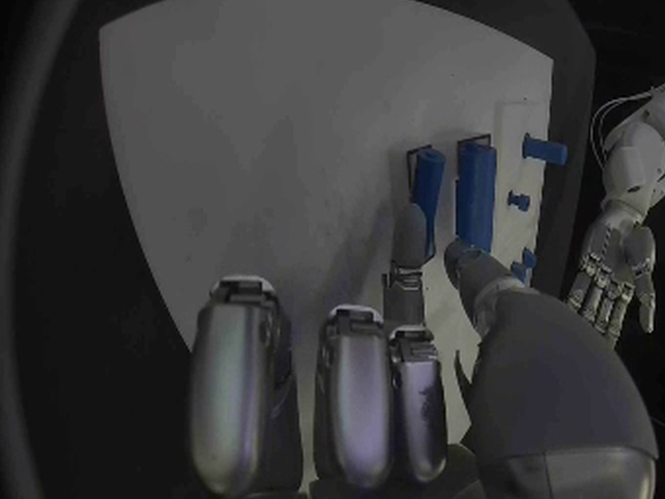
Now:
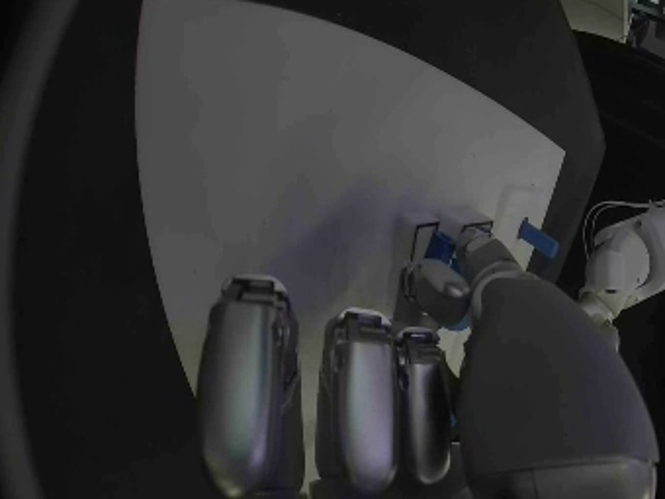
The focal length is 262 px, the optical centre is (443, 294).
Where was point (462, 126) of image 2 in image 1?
[434, 46]
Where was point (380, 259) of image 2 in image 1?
[380, 201]
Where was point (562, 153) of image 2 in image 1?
[550, 62]
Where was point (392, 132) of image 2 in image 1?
[360, 67]
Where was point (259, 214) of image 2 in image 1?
[242, 182]
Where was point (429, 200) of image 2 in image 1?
[418, 129]
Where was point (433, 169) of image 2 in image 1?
[413, 95]
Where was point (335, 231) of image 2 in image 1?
[325, 181]
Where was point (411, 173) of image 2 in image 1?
[391, 104]
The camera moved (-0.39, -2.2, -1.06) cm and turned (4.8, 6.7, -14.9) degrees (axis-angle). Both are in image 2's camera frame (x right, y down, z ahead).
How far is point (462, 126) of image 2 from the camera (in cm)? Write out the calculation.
Match in image 1: (434, 46)
Lens distortion: too large to triangulate
Depth by eye ≈ 14.7 cm
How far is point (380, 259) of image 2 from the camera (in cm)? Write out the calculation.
Match in image 1: (380, 201)
Lens distortion: too large to triangulate
Depth by eye ≈ 14.3 cm
